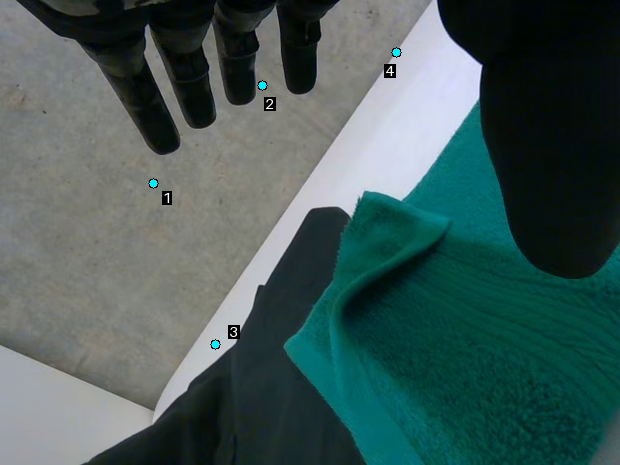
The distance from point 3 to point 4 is 58 cm.
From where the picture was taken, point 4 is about 67 cm away.
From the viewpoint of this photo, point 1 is 59 cm away.
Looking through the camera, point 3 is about 56 cm away.
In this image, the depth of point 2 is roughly 62 cm.
